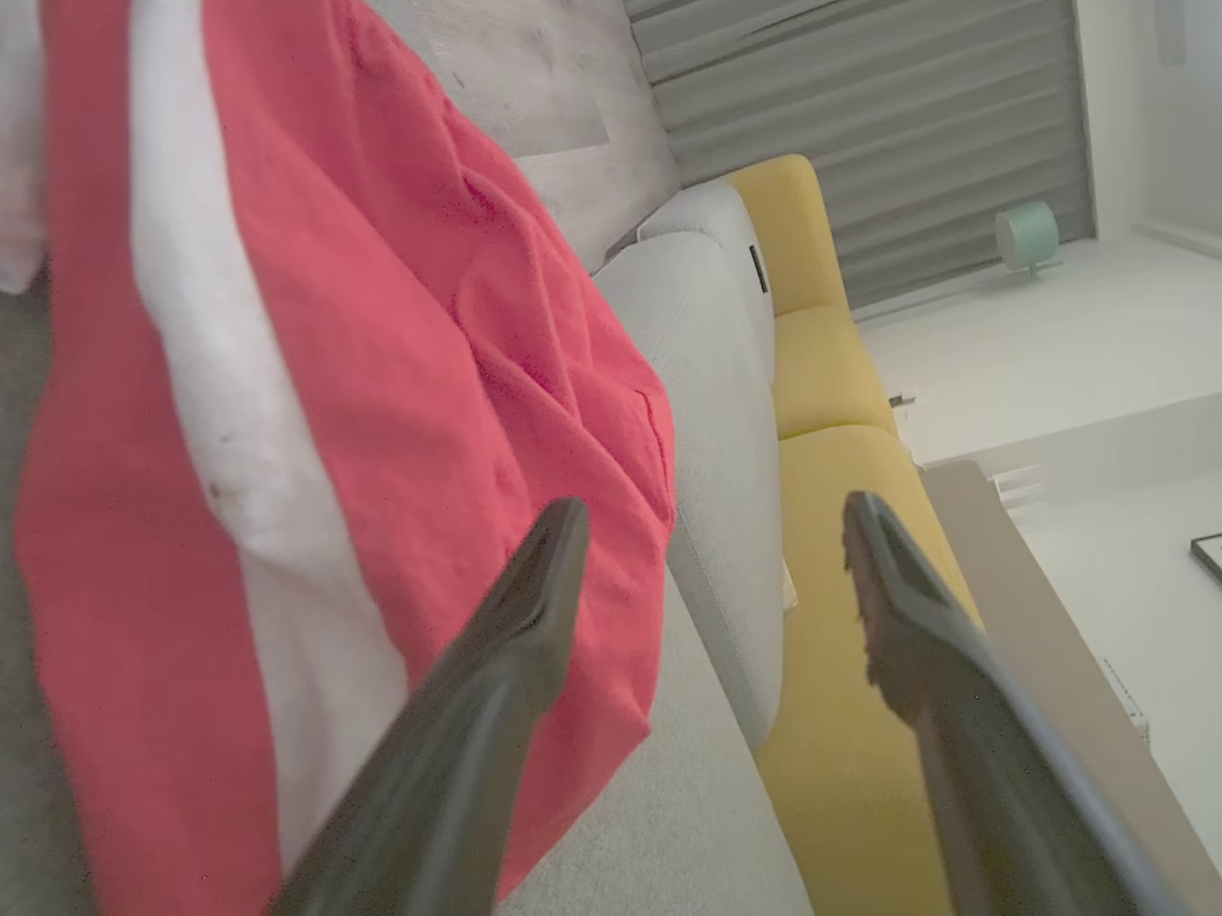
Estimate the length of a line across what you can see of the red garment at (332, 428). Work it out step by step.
Real size: about 15.1 cm
Endpoints: (33, 428), (671, 428)
Size in pixels = 671 - 33 = 638 px
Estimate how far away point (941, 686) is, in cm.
7.4
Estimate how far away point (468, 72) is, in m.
1.25
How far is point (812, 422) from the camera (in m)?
1.87
